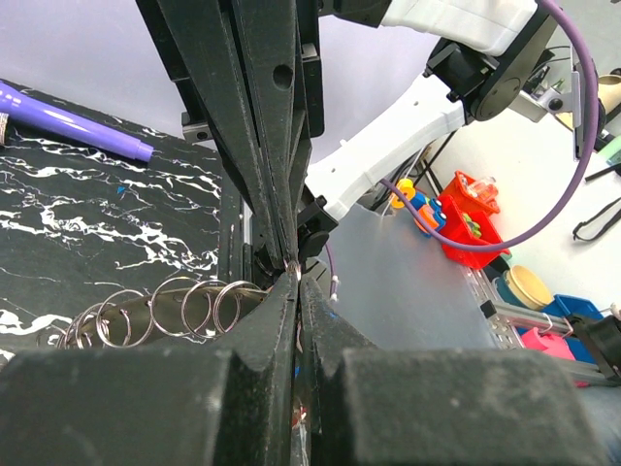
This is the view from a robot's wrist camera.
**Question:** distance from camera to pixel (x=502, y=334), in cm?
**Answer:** 73.1 centimeters

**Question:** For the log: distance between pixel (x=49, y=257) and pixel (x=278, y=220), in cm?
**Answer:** 36.4 centimeters

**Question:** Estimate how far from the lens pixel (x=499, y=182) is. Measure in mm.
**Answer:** 2665 millimeters

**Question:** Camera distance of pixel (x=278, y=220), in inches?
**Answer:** 6.5 inches

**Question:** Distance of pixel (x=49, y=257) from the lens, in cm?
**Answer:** 41.1 centimeters

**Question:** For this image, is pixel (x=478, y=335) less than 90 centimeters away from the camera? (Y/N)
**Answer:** Y

